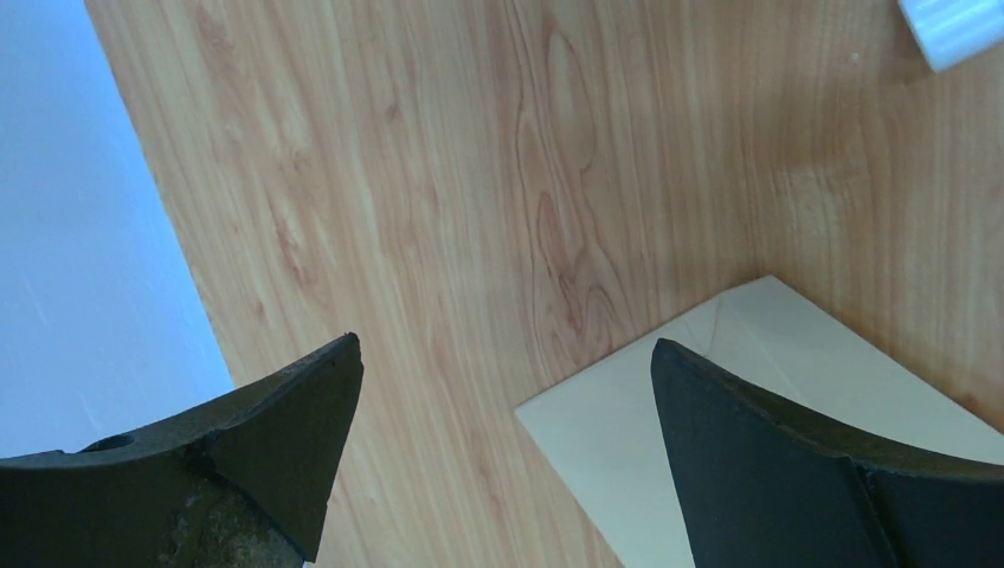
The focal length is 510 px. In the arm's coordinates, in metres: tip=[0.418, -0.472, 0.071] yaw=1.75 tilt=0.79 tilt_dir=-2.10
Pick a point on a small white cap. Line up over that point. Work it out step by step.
Small white cap: pixel (957, 26)
Spot straight below the gripper: (590, 295)
Error right in the picture ≈ 0.081 m
Error up in the picture ≈ 0.084 m
Picture right, in the arm's axes = (cos(yaw), sin(yaw)) = (cos(1.75), sin(1.75)) = (-0.178, 0.984)
Picture up, in the arm's axes = (-sin(yaw), cos(yaw)) = (-0.984, -0.178)
Move = error right × picture right + error up × picture up = 0.081 × (-0.178, 0.984) + 0.084 × (-0.984, -0.178) = (-0.097, 0.065) m
Target = tip + move = (0.418, -0.472) + (-0.097, 0.065) = (0.321, -0.407) m
Distance to move = √((-0.097)² + 0.065²) = 0.117 m
Lined up already (within 0.02 m)? 0.117 ≥ 0.02, so no
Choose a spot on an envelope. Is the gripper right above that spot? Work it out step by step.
Envelope: pixel (758, 328)
Spot straight below the gripper: (590, 295)
Error right in the picture ≈ 0.057 m
Error up in the picture ≈ 0.004 m
Picture right, in the arm's axes = (cos(yaw), sin(yaw)) = (cos(1.75), sin(1.75)) = (-0.178, 0.984)
Picture up, in the arm's axes = (-sin(yaw), cos(yaw)) = (-0.984, -0.178)
Move = error right × picture right + error up × picture up = 0.057 × (-0.178, 0.984) + 0.004 × (-0.984, -0.178) = (-0.014, 0.055) m
Target = tip + move = (0.418, -0.472) + (-0.014, 0.055) = (0.404, -0.417) m
Distance to move = √((-0.014)² + 0.055²) = 0.057 m
Lined up (within 0.02 m)? 0.057 ≥ 0.02, so no
